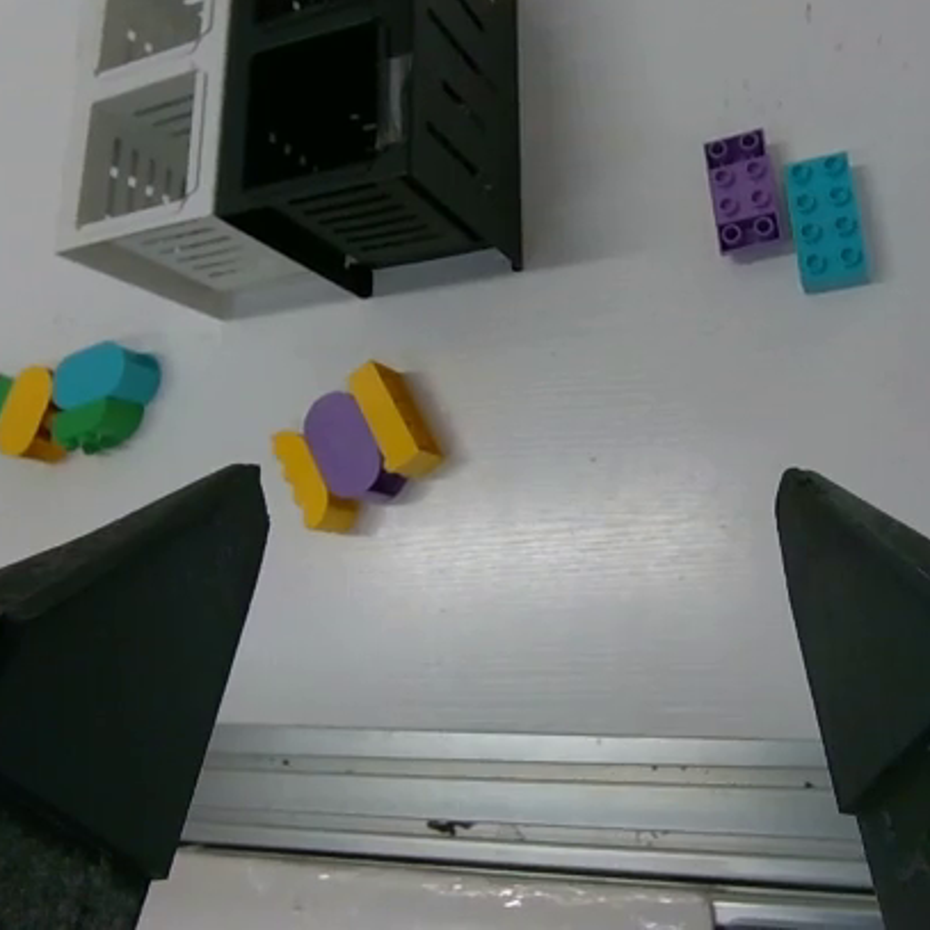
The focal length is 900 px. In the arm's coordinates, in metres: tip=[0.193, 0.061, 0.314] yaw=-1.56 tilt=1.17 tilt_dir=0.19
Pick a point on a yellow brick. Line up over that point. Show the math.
Yellow brick: pixel (398, 426)
Going straight down, the gripper lands at: (794, 573)
Offset right in the picture ≈ -0.197 m
Offset up in the picture ≈ 0.077 m
Picture right, in the arm's axes = (cos(yaw), sin(yaw)) = (cos(-1.56), sin(-1.56)) = (0.011, -1.000)
Picture up, in the arm's axes = (-sin(yaw), cos(yaw)) = (1.000, 0.011)
Move = offset right × picture right + offset up × picture up = -0.197 × (0.011, -1.000) + 0.077 × (1.000, 0.011) = (0.075, 0.198) m
Target = tip + move = (0.193, 0.061) + (0.075, 0.198) = (0.268, 0.259) m
Length of the move = √(0.075² + 0.198²) = 0.212 m
Lined up before moving (within 0.02 m)? 0.212 ≥ 0.02, so no
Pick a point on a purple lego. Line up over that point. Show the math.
Purple lego: pixel (739, 163)
Going straight down, the gripper lands at: (794, 573)
Offset right in the picture ≈ -0.012 m
Offset up in the picture ≈ 0.203 m
Picture right, in the arm's axes = (cos(yaw), sin(yaw)) = (cos(-1.56), sin(-1.56)) = (0.011, -1.000)
Picture up, in the arm's axes = (-sin(yaw), cos(yaw)) = (1.000, 0.011)
Move = offset right × picture right + offset up × picture up = -0.012 × (0.011, -1.000) + 0.203 × (1.000, 0.011) = (0.203, 0.014) m
Target = tip + move = (0.193, 0.061) + (0.203, 0.014) = (0.396, 0.075) m
Length of the move = √(0.203² + 0.014²) = 0.203 m
Lined up before moving (within 0.02 m)? 0.203 ≥ 0.02, so no
